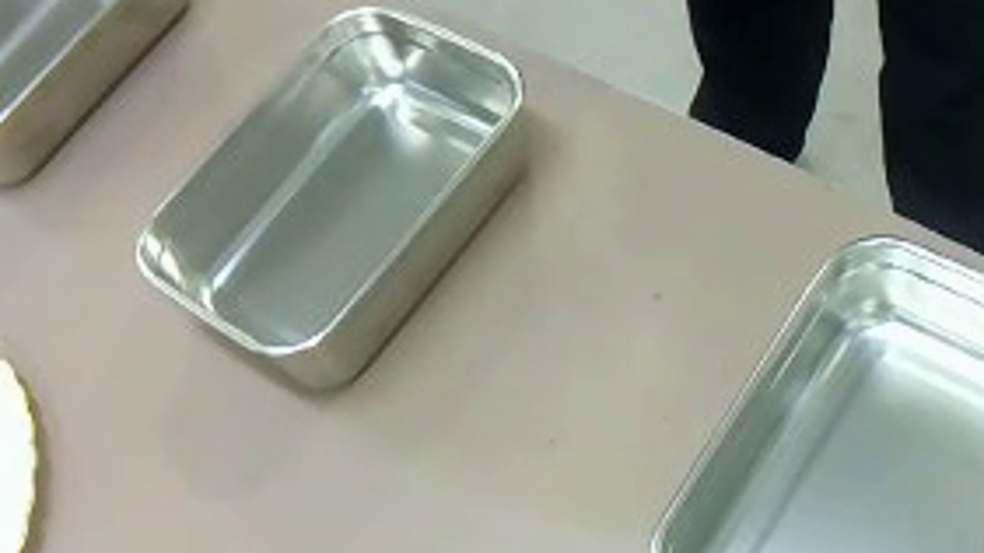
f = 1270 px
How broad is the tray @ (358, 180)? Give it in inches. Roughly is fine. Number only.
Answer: 7
